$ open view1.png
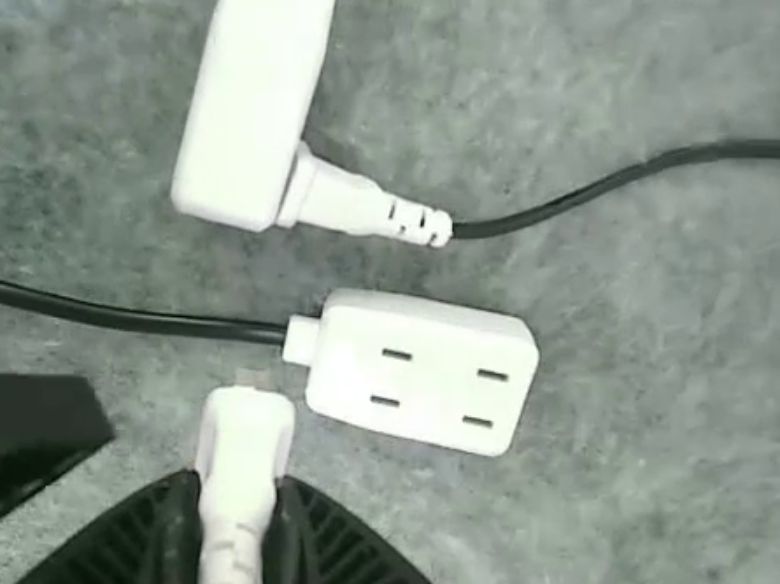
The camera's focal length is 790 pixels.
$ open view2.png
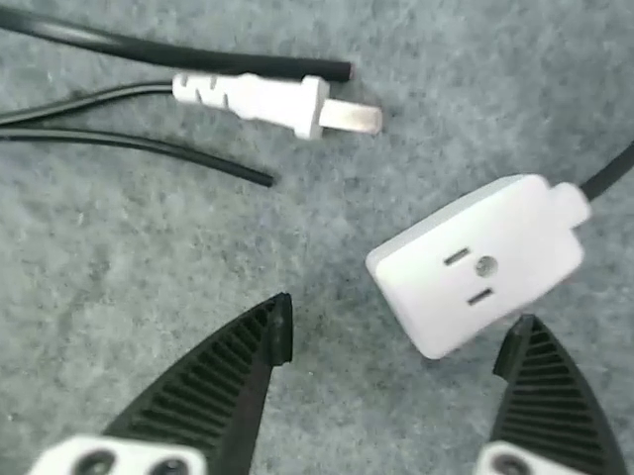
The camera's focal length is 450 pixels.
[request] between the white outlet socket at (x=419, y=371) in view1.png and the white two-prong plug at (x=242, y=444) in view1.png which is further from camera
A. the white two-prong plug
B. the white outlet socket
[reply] B
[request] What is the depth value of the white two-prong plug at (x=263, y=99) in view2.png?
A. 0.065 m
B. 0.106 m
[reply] B
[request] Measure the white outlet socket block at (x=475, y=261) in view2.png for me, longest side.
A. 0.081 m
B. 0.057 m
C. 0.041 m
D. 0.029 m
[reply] B
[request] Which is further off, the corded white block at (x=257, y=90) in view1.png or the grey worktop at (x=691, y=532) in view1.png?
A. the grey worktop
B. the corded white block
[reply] A
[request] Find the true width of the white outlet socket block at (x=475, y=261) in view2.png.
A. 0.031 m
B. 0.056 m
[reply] A
